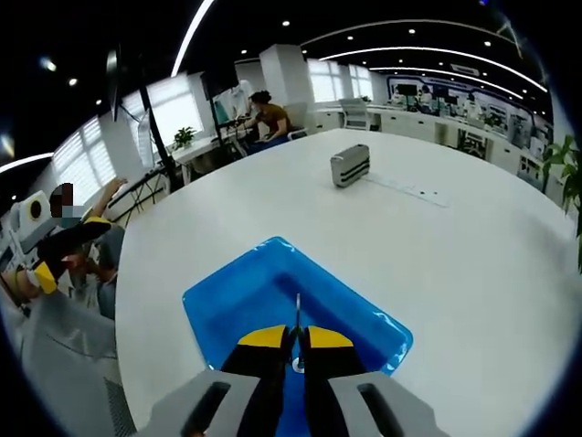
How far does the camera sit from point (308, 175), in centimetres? about 47.4cm
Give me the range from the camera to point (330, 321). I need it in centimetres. about 15.8cm
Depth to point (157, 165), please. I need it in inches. about 23.5in
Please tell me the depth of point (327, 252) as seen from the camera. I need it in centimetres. about 24.3cm
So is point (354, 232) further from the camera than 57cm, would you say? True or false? false
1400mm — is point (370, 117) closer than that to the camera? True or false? false
